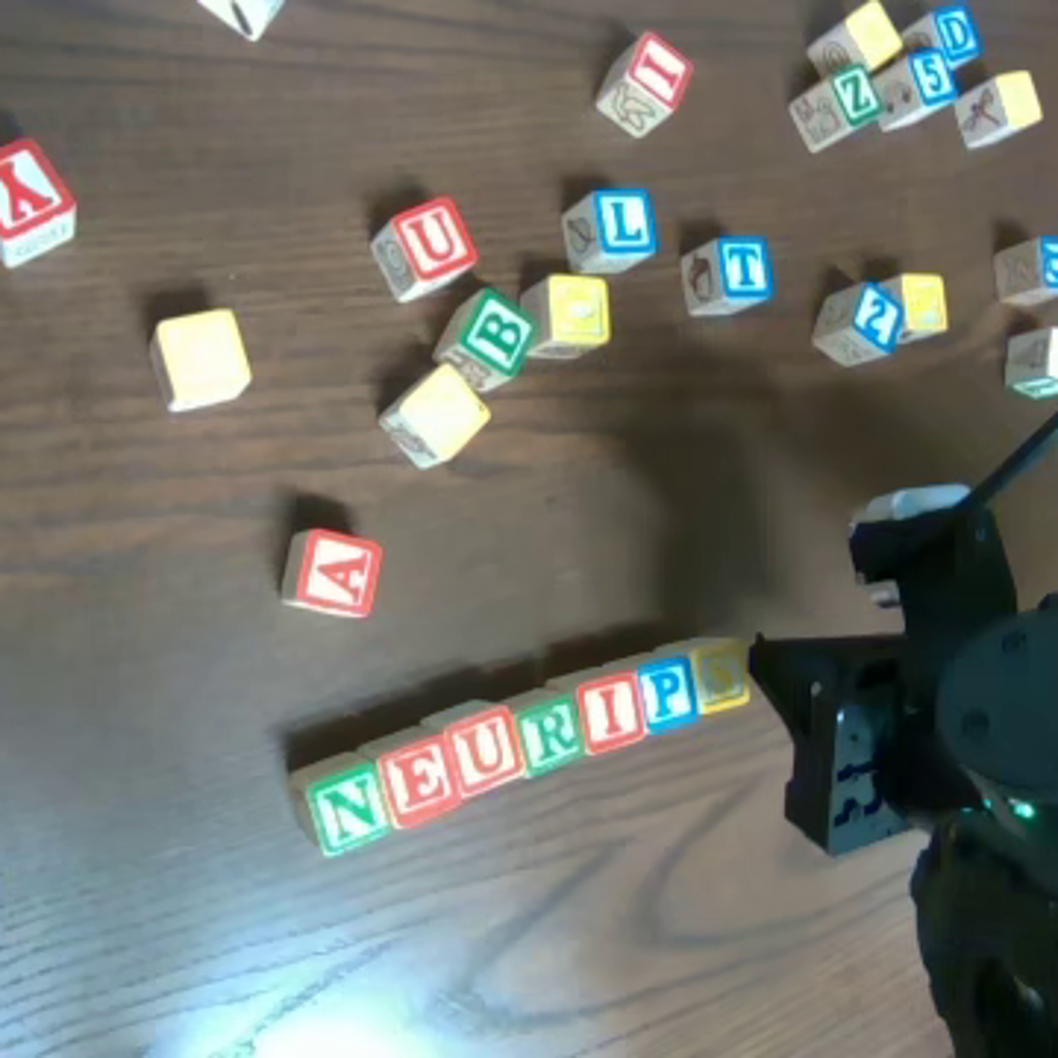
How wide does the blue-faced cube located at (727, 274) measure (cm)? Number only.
4.5
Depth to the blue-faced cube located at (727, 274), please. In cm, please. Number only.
46.0
